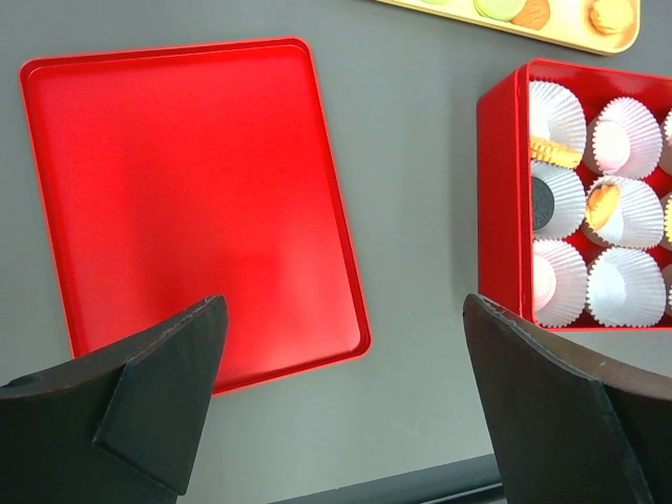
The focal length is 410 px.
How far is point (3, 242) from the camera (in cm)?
26.8
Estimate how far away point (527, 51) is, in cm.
36.9
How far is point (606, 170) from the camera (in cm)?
36.5
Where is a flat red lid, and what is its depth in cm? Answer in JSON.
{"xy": [190, 201], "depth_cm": 29.7}
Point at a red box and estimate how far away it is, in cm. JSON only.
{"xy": [499, 201], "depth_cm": 31.8}
